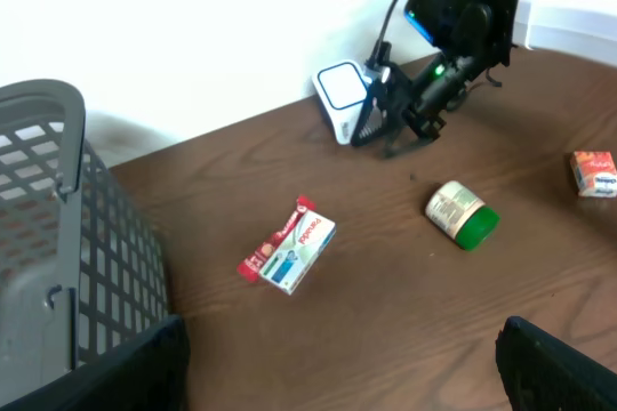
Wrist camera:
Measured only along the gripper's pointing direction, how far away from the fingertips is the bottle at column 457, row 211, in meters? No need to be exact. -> Approx. 0.38 m.
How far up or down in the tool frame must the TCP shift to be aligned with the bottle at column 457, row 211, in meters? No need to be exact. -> Shift 0.16 m down.
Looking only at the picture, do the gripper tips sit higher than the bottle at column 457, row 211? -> No.
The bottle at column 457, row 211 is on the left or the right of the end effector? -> The bottle at column 457, row 211? right.
